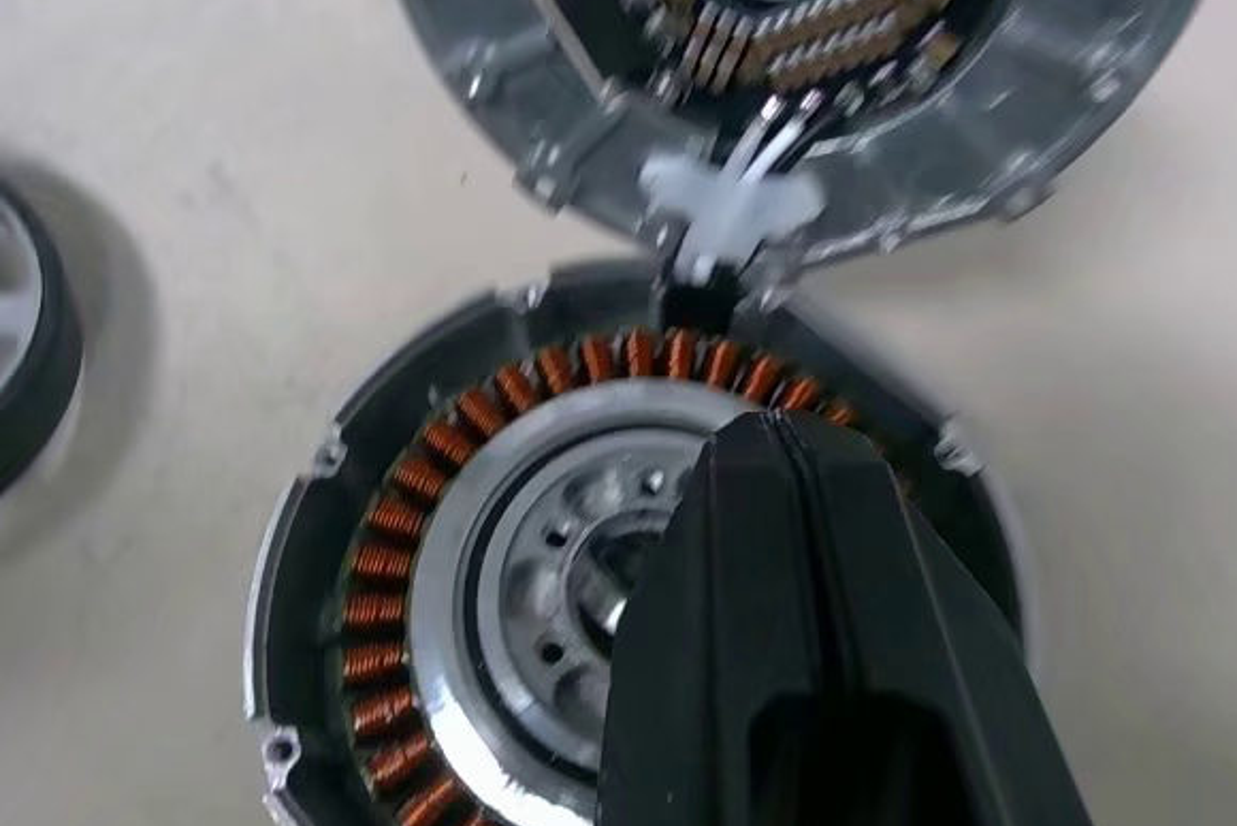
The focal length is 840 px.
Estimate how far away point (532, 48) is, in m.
0.11
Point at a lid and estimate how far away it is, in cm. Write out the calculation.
Position in the image: (783, 52)
Edges: (431, 54), (1163, 54)
Size in the image = 1163 − 431 = 732 px
Physical size ≈ 8.9 cm
Distance from the camera = focal length × physical size / size in the image = 840 × 8.9 / 732 = 10.2 cm
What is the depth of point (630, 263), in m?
0.12
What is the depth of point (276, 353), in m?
0.14
